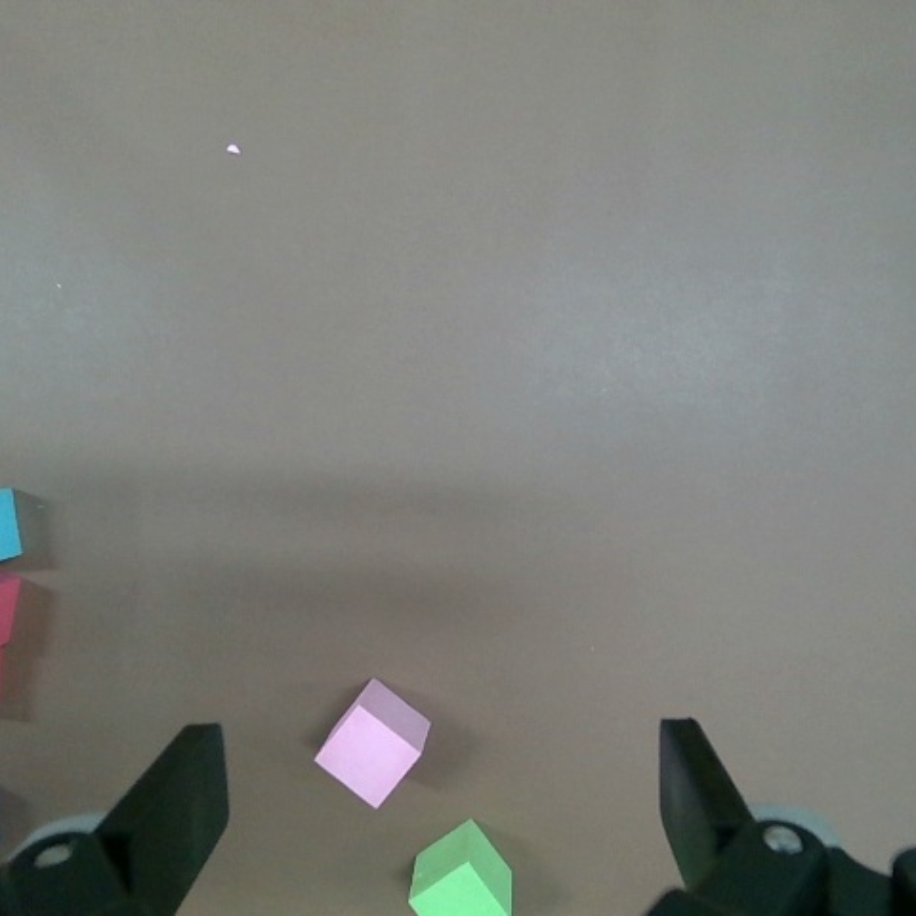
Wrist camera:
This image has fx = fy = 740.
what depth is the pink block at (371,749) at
57.0 centimeters.
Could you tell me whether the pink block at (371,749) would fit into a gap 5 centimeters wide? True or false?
False.
